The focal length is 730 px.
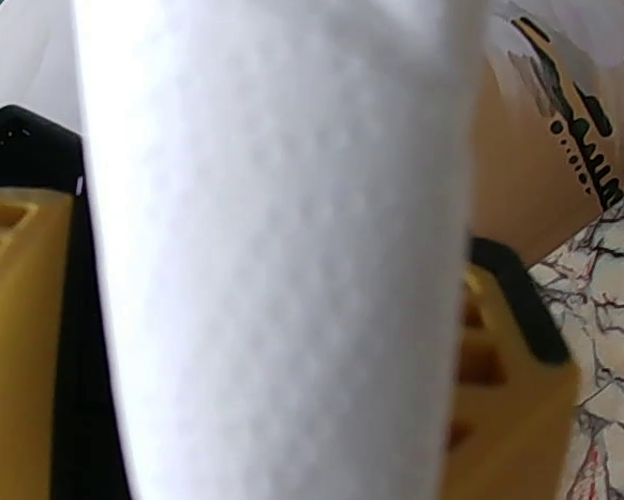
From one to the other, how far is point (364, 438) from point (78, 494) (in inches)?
3.97

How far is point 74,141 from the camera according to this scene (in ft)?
0.69

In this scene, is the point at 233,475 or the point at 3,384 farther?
the point at 3,384

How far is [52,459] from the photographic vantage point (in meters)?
0.12

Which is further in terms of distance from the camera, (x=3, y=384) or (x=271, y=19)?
(x=3, y=384)

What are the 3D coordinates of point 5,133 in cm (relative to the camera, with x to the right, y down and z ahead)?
(-9.1, -3.6, 20.1)

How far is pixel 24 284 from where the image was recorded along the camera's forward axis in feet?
0.30

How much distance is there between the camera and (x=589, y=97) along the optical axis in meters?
0.67

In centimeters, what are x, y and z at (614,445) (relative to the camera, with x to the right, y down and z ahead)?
(21.0, 13.1, 45.1)

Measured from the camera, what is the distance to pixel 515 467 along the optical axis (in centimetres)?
7.0

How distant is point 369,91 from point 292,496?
0.03 m

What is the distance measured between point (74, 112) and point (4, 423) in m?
0.57

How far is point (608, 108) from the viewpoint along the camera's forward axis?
0.68 m

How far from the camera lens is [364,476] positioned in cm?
4.6

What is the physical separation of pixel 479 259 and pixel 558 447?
0.128 ft

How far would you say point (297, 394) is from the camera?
0.146 feet

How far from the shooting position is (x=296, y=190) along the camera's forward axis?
44 millimetres

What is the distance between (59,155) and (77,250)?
0.09 m

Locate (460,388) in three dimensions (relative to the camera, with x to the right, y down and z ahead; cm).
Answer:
(1.6, 1.5, 7.6)
